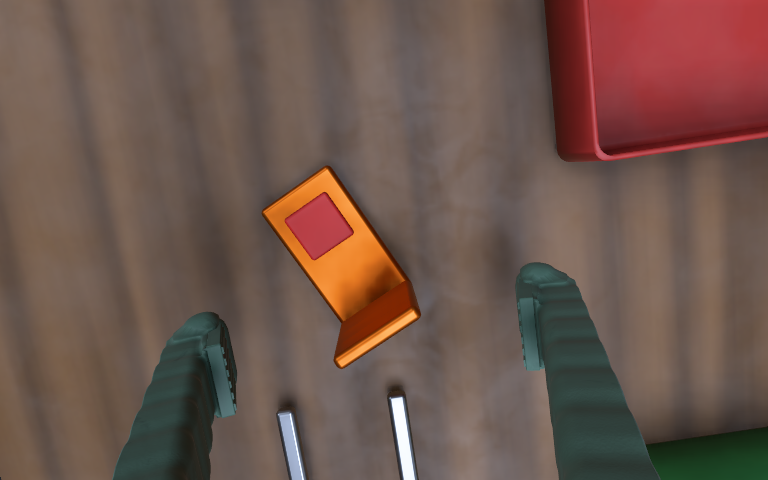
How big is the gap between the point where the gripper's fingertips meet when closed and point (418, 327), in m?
0.064

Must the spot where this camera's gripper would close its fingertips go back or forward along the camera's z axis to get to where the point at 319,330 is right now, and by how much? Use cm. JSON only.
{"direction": "forward", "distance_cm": 5.6}

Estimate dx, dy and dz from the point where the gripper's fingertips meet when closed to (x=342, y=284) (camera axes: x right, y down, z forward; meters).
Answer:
(-0.020, -0.016, 0.043)

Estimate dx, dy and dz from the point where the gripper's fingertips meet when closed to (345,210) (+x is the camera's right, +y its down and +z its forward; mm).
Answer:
(-18, -60, 36)

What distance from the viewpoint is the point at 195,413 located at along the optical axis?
5.60 inches

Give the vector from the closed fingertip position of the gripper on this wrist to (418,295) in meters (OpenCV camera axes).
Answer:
(0.026, -0.008, 0.054)

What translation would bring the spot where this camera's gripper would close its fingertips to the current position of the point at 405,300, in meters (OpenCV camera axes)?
(0.016, -0.012, 0.005)

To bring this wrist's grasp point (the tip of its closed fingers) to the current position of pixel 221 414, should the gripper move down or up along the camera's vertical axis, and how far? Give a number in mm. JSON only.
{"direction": "down", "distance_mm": 30}

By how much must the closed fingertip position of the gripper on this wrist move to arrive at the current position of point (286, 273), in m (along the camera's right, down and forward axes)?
(-0.055, -0.022, 0.050)

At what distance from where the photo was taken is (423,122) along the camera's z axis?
0.267 metres

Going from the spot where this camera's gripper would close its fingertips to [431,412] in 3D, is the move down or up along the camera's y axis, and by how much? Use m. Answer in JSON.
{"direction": "down", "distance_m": 0.069}

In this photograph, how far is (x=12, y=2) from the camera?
0.253m

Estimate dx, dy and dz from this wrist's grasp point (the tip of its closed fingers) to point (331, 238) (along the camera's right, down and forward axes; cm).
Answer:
(-2.6, -4.4, 3.4)

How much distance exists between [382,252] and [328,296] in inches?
1.66

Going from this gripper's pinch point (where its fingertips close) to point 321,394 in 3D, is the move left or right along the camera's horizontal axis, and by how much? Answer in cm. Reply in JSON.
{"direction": "left", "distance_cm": 3.6}

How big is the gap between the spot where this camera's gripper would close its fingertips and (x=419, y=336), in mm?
66

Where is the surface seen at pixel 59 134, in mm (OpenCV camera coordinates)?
(-189, -61, 264)

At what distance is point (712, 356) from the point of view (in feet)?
0.961

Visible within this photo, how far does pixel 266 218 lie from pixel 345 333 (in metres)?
0.082

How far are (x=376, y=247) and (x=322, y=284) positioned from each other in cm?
3.9
